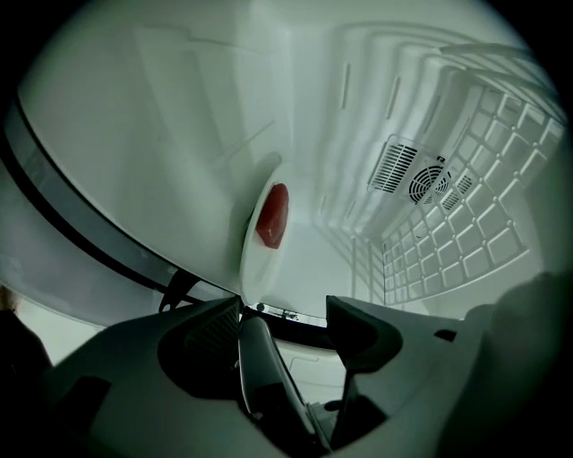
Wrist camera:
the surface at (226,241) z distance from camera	117 millimetres
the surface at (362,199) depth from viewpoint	236 millimetres
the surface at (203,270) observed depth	94 millimetres
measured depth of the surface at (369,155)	167 millimetres
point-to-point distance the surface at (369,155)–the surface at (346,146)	38 millimetres
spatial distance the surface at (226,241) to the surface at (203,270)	33 millimetres
